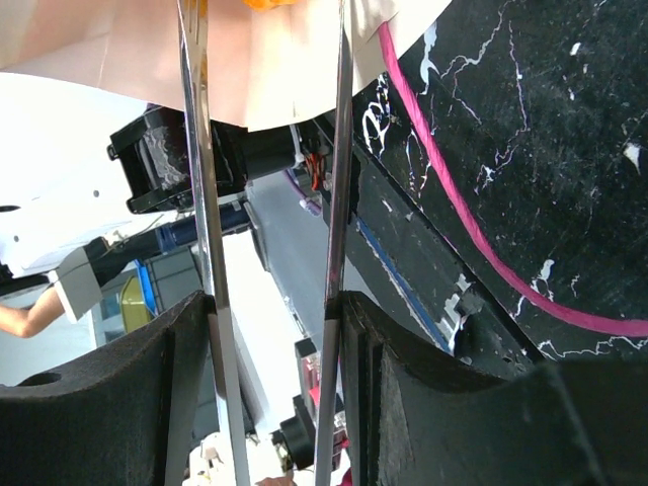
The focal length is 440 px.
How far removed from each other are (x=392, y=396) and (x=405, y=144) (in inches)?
7.11

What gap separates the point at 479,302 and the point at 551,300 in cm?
5.3

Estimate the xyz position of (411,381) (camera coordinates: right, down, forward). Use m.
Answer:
(0.014, 0.022, 0.069)

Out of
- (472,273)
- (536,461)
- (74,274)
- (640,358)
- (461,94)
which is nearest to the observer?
(536,461)

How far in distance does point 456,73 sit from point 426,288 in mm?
138

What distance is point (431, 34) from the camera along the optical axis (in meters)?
0.188

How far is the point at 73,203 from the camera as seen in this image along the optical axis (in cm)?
36.3

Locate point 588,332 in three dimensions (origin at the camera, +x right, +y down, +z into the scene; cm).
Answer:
(9.7, 3.3, 16.5)

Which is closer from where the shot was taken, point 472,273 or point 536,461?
point 536,461

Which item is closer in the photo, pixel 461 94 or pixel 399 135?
pixel 461 94

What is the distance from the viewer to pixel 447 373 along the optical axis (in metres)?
0.076

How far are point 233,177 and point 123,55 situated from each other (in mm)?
196

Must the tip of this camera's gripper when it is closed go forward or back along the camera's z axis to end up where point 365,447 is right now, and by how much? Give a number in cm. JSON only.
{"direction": "back", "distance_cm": 4.5}

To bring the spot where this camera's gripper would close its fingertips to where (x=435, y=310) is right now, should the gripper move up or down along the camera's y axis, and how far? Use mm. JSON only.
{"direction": "down", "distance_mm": 24}

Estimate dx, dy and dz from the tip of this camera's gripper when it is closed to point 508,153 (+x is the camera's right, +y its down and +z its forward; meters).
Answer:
(0.087, -0.053, 0.023)

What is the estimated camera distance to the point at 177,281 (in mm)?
2590

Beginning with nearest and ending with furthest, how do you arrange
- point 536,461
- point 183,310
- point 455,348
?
point 536,461 < point 183,310 < point 455,348

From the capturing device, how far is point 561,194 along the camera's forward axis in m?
0.155

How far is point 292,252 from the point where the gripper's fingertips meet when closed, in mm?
494

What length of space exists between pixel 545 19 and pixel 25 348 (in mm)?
3432

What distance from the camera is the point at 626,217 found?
5.34 inches

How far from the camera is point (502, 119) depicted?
6.63 inches

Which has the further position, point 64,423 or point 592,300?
point 592,300

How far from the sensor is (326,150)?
1.141 ft

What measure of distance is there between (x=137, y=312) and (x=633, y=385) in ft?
9.034

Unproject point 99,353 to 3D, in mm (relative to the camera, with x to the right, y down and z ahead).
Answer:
(-46, 23, 86)

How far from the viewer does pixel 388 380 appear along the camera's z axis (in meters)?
0.082
